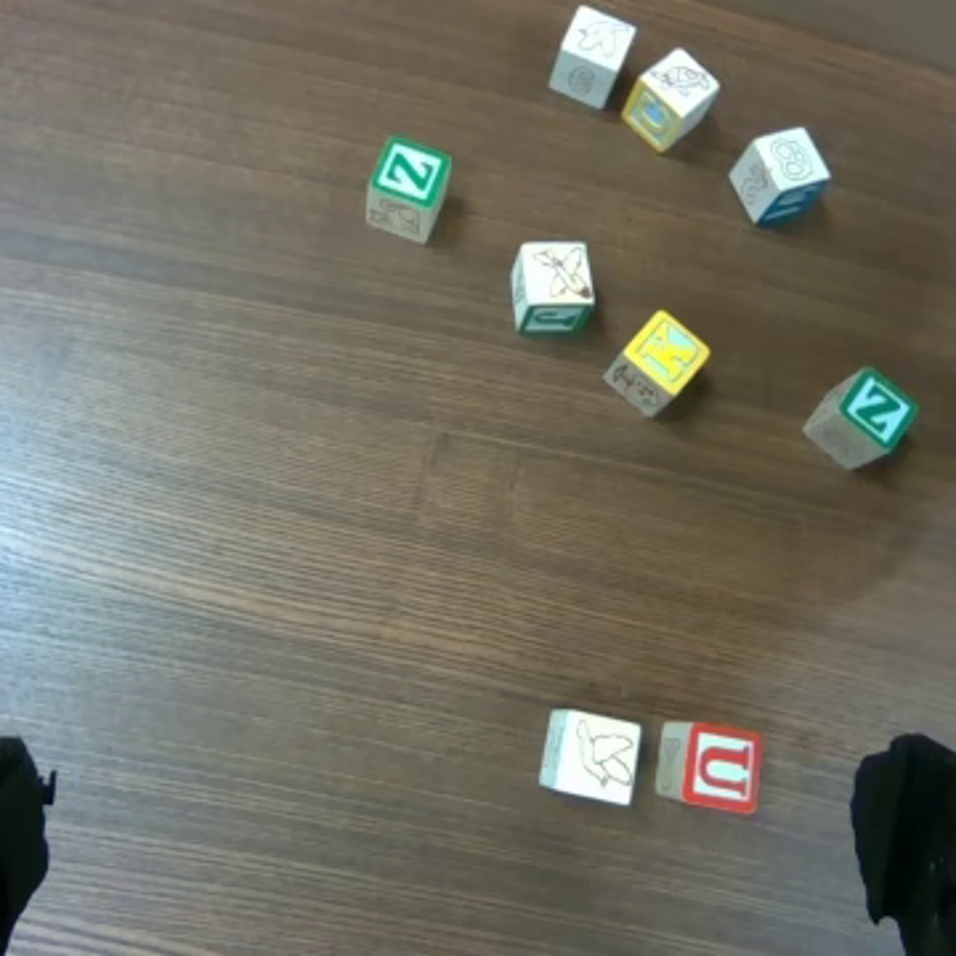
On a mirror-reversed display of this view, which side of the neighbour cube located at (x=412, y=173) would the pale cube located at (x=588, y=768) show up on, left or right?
left

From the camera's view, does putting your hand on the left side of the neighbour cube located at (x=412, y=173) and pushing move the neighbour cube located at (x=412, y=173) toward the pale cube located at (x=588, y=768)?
yes

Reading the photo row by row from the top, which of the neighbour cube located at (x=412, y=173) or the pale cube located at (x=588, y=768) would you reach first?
the neighbour cube

